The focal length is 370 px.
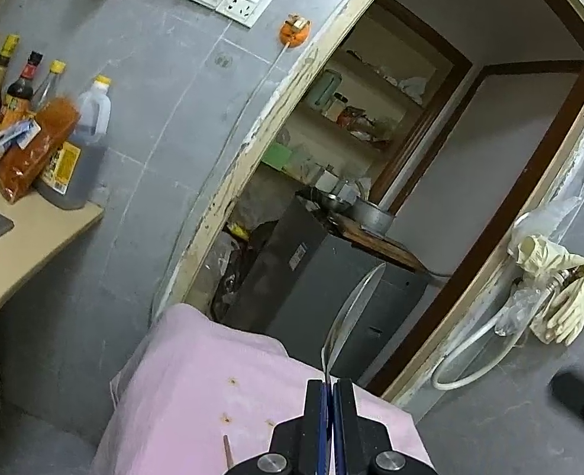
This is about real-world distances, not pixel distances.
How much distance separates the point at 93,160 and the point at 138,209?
151 mm

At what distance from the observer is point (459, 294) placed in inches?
38.15

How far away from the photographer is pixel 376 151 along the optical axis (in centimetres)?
209.3

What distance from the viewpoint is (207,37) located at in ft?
2.082

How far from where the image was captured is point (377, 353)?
1.378 meters

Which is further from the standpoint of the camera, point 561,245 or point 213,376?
point 561,245

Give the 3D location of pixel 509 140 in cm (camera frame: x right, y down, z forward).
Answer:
(90.8, -45.6, 132.6)

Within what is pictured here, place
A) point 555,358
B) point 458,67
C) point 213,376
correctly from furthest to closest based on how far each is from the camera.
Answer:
point 458,67 > point 555,358 > point 213,376

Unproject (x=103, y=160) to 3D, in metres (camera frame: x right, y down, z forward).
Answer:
(-0.393, -0.173, 0.679)

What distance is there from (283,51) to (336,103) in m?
1.395

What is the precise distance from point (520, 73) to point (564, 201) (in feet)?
3.432

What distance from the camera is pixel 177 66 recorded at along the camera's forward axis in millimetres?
645

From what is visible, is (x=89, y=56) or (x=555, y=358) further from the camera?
(x=555, y=358)

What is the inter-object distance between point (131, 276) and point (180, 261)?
0.402 ft

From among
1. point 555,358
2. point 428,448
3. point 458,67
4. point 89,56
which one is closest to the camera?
point 89,56

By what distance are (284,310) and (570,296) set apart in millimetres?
904

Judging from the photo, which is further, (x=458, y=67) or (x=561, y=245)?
(x=458, y=67)

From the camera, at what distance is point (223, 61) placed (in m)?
0.656

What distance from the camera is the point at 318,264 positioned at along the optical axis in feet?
3.963

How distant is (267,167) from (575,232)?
1.578m

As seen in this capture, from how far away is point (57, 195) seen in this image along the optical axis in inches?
23.21

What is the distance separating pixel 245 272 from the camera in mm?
1759

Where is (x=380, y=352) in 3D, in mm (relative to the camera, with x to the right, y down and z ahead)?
(353, 458, 1379)
